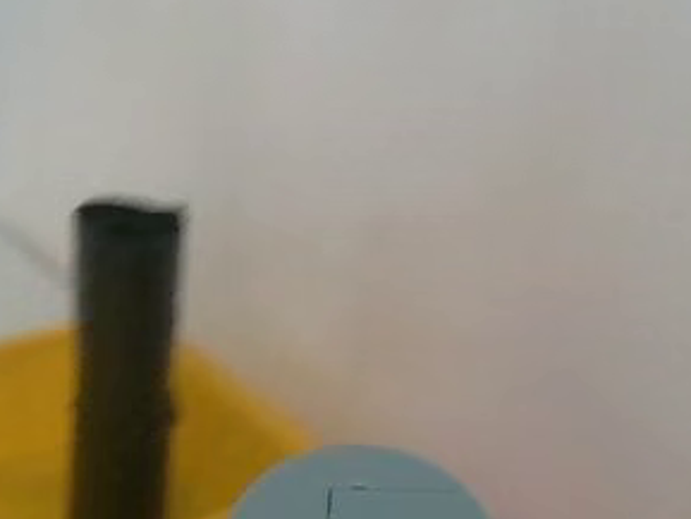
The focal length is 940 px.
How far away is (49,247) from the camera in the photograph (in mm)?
686

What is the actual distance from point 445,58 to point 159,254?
14.1cm

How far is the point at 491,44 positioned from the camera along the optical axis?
1.235 ft

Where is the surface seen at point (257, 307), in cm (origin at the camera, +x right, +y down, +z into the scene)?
(-4.9, 2.7, 51.5)

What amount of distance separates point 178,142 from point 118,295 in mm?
202

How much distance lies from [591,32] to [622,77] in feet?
0.07

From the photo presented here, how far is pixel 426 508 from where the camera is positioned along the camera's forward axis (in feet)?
0.54

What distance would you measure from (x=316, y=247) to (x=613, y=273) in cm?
16.5

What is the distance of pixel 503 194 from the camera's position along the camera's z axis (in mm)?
384

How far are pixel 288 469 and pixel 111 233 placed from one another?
8.13 inches

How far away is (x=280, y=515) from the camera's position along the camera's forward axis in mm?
165

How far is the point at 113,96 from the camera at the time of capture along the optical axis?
0.59m

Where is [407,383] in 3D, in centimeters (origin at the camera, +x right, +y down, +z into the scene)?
(2.9, 5.9, 44.1)

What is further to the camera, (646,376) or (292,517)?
(646,376)

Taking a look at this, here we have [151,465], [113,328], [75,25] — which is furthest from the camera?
[75,25]

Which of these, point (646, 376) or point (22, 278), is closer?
point (646, 376)

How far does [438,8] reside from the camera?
0.39 meters

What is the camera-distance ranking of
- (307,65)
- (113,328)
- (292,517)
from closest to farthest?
(292,517)
(113,328)
(307,65)

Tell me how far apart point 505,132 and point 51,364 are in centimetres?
25.3

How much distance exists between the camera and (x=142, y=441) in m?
0.39

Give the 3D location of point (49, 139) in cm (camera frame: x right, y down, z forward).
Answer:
(-20.5, -8.2, 65.9)

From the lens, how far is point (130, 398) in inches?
14.95

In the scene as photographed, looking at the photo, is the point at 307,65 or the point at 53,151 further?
the point at 53,151
